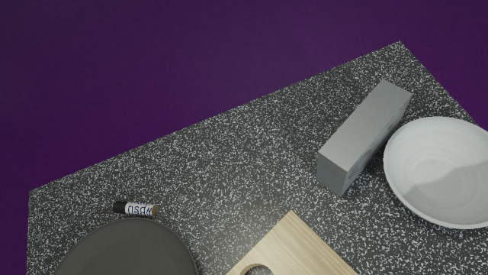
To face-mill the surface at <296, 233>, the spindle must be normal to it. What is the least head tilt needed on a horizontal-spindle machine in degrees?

90

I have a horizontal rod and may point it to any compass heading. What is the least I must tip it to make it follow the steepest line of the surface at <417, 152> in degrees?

31

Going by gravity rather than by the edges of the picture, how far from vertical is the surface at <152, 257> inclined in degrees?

90

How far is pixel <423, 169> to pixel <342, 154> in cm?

14.7

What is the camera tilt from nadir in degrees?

31

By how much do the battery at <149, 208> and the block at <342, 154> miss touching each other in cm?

24.2

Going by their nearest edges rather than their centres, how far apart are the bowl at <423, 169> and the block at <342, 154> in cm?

0.6

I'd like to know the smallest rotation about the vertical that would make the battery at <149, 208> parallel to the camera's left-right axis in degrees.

8

